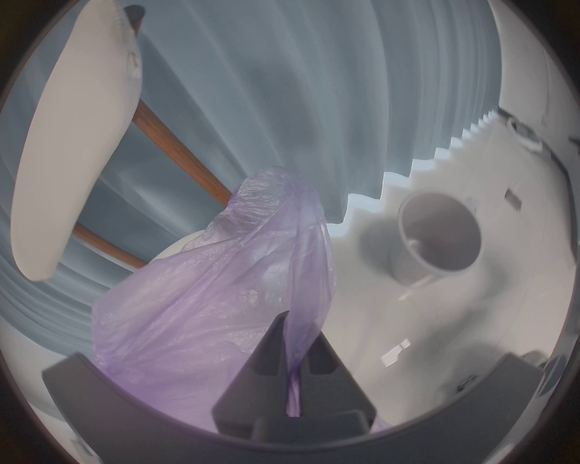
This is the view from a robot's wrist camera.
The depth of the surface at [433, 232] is 0.442 m.
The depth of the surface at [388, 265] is 0.540 m.
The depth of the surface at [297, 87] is 0.266 m.
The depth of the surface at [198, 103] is 0.217 m.
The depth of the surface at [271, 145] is 0.368 m.
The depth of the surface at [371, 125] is 0.400 m.
